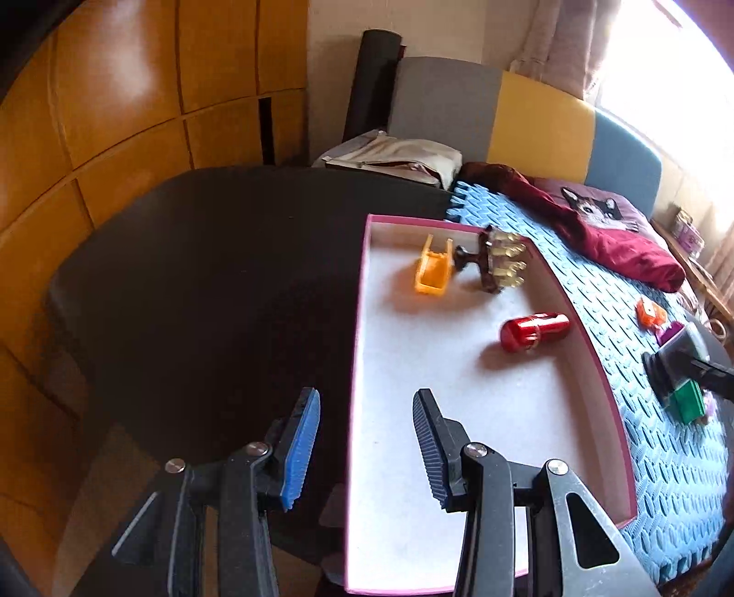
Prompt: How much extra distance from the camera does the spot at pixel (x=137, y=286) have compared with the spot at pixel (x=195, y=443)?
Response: 109 mm

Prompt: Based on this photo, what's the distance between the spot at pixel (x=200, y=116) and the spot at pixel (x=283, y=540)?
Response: 1024 mm

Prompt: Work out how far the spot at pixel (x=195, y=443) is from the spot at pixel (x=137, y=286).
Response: 234 mm

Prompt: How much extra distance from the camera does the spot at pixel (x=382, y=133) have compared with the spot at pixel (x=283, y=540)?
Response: 737 mm

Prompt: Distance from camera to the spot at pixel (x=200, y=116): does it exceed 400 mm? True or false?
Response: True

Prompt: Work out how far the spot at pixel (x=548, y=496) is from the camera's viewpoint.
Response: 54 mm

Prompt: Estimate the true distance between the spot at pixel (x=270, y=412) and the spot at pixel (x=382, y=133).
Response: 1014 mm

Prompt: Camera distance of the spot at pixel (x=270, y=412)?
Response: 175 mm

